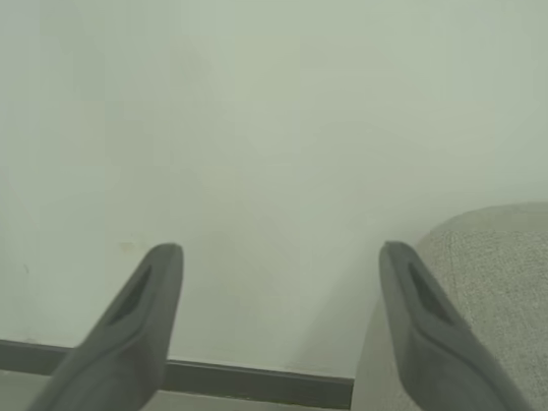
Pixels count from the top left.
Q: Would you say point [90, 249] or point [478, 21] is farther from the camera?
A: Point [90, 249]
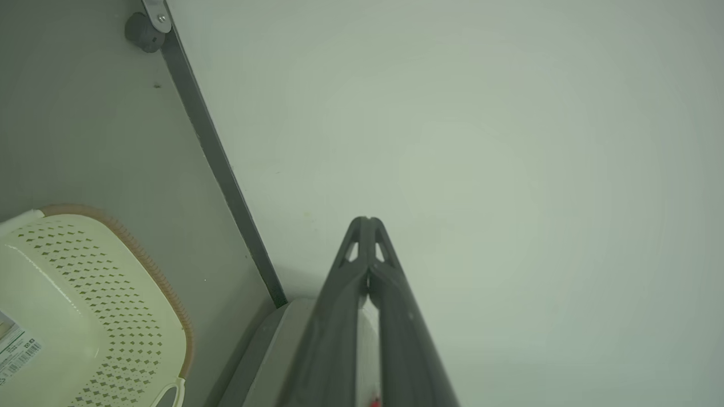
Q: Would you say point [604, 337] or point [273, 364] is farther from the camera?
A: Point [604, 337]
